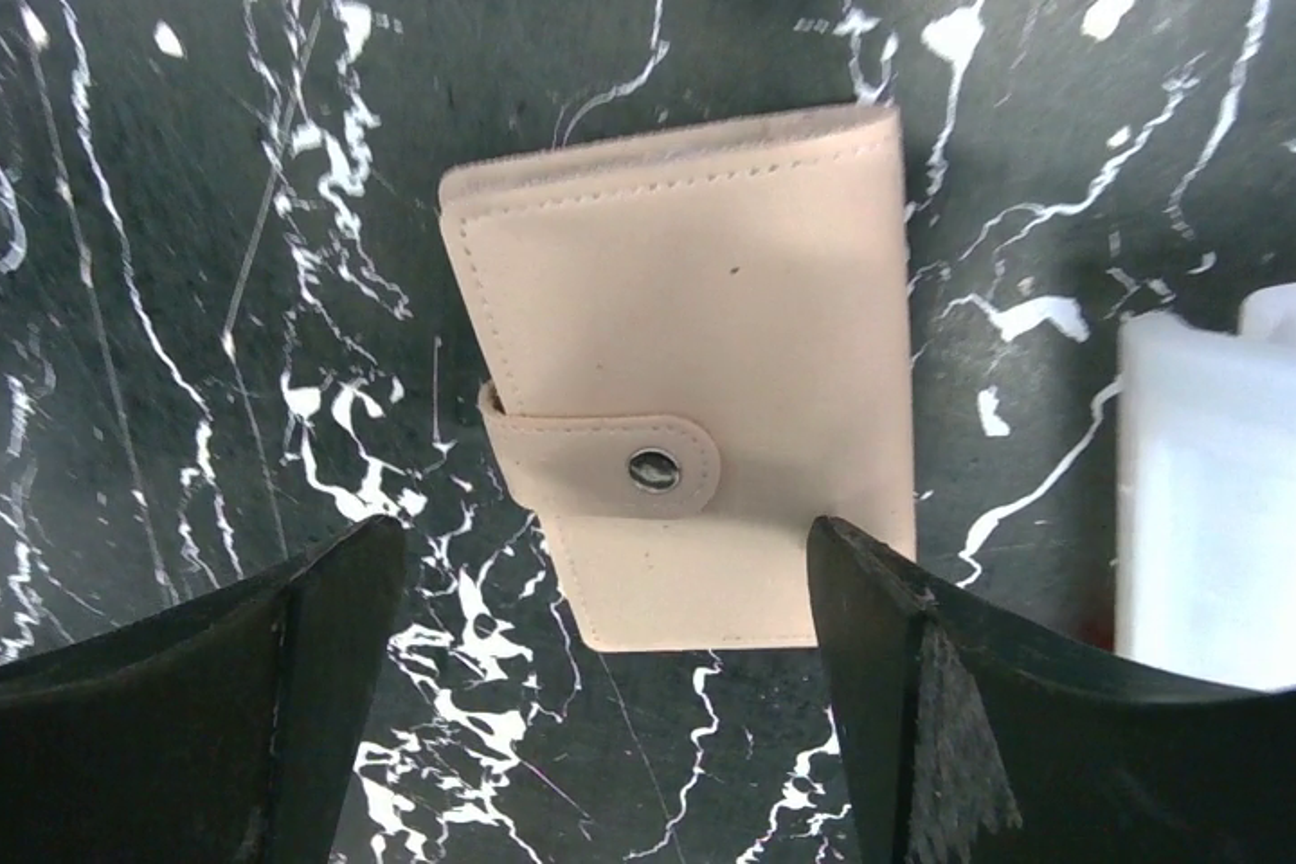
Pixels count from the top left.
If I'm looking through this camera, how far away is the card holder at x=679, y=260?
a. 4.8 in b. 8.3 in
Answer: a
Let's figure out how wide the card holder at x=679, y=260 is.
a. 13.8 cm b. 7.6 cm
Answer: b
